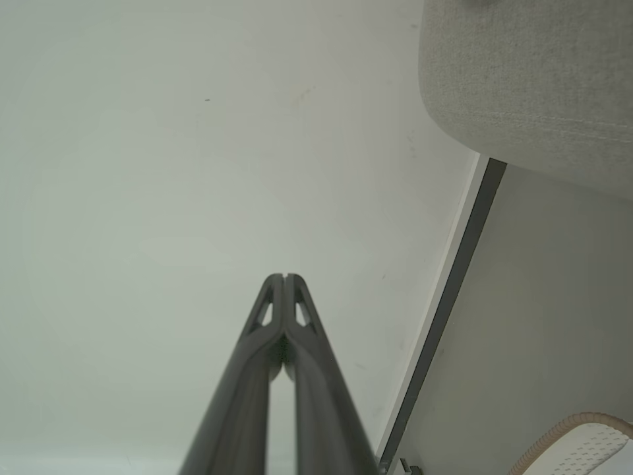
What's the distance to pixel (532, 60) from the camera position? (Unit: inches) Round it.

8

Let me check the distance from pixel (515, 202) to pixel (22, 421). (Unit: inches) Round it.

53

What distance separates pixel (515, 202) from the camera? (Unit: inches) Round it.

26

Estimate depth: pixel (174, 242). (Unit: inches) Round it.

25

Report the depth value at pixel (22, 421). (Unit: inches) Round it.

30

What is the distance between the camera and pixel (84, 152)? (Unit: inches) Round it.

22

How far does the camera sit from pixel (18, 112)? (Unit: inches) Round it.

20

